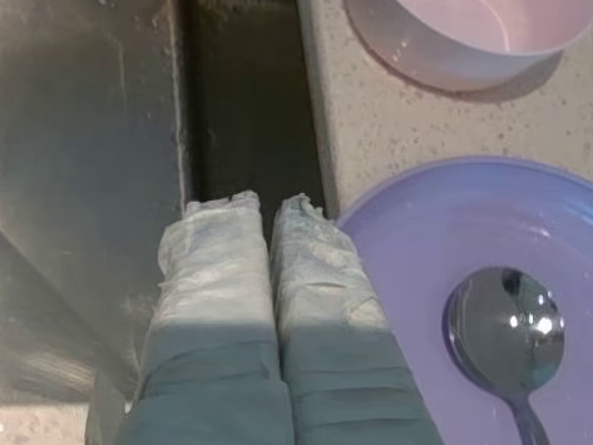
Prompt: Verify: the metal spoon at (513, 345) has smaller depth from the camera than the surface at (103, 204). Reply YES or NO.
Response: YES

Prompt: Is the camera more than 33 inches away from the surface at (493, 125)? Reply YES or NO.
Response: NO

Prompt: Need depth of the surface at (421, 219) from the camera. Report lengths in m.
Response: The surface at (421, 219) sits 0.353 meters from the camera.

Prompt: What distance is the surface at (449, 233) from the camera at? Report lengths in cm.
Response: Relative to the camera, the surface at (449, 233) sits at a depth of 35.7 centimeters.

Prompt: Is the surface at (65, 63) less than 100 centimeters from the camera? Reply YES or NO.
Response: YES

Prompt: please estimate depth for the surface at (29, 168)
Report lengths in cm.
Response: Looking through the camera, the surface at (29, 168) is about 56.5 centimeters away.

